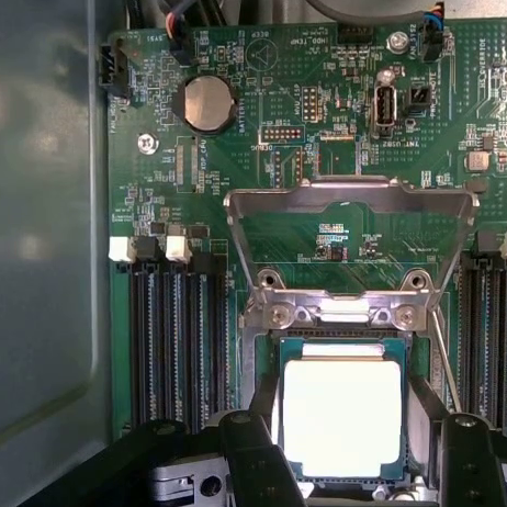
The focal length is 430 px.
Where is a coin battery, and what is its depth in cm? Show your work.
Location: (204, 103)
Edge pixels: (171, 104), (236, 104)
Span in pixels = 236 - 171 = 65 px
True span ~ 2.4 cm
Distance from the camera = focal length * true span / span in pixels = 430 * 2.4 / 65 = 15.9 cm
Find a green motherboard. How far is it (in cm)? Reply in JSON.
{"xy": [284, 62], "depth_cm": 16.0}
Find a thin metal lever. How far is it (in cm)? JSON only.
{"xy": [449, 370], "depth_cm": 15.3}
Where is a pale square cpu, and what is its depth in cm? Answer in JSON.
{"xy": [344, 429], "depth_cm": 14.3}
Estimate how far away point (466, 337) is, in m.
0.157
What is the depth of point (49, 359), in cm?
13.7
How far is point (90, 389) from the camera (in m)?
0.160
